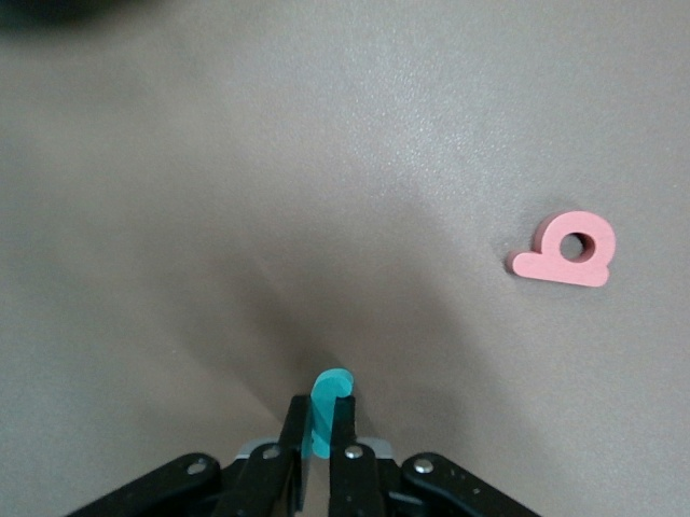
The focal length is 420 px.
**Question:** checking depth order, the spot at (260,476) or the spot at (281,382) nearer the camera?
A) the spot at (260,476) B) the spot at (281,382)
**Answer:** A

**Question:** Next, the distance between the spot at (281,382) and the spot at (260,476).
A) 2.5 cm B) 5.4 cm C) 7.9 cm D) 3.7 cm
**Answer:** B

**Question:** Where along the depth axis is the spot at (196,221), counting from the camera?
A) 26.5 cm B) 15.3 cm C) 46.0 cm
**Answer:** B

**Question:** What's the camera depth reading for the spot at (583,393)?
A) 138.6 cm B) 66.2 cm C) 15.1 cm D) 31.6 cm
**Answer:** C

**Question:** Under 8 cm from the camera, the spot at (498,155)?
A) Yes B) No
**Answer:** B

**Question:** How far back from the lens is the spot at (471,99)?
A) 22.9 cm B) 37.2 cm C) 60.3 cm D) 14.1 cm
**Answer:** D

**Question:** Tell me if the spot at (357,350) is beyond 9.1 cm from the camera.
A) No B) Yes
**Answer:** B

